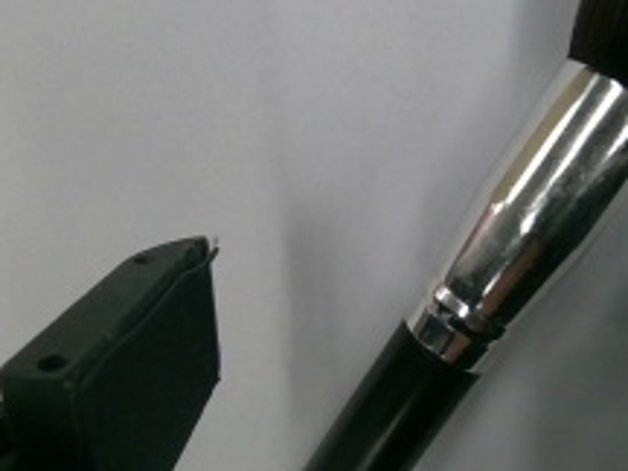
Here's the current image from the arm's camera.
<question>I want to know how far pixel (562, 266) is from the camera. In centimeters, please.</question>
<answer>9.4 centimeters</answer>
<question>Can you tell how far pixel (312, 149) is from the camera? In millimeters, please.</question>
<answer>121 millimeters</answer>
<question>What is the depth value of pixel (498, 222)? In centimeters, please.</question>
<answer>9.4 centimeters</answer>
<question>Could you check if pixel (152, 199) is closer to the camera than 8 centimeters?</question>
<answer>no</answer>
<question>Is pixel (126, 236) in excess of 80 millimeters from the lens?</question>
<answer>yes</answer>
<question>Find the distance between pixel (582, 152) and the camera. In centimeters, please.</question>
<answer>8.7 centimeters</answer>
